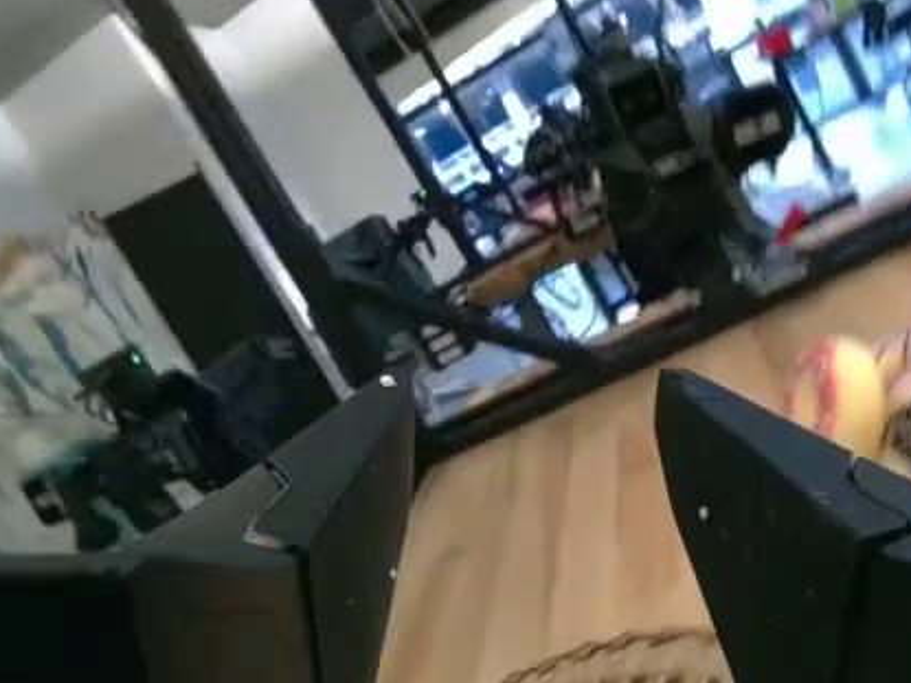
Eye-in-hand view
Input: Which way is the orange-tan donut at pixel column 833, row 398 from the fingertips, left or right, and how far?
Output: 17.9 centimetres to the right
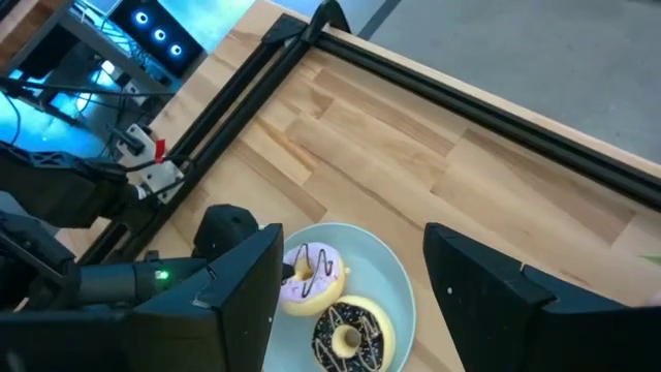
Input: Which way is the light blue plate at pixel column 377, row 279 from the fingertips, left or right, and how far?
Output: 4.1 centimetres to the right
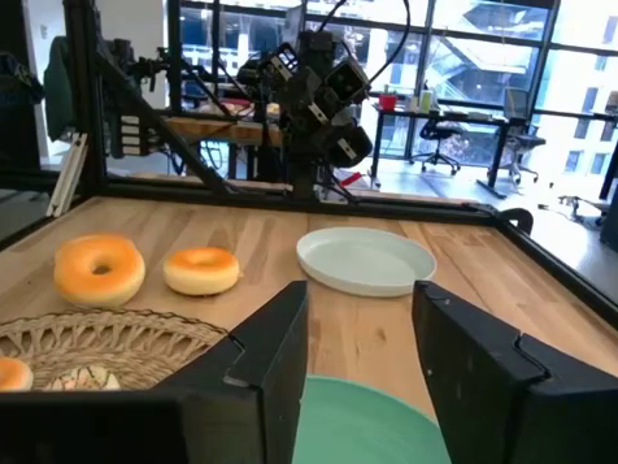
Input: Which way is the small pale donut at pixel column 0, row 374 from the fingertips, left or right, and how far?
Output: 23.4 centimetres to the left
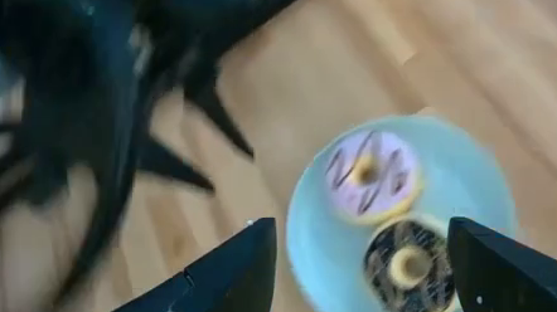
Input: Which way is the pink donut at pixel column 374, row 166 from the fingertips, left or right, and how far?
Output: 2.5 centimetres to the right
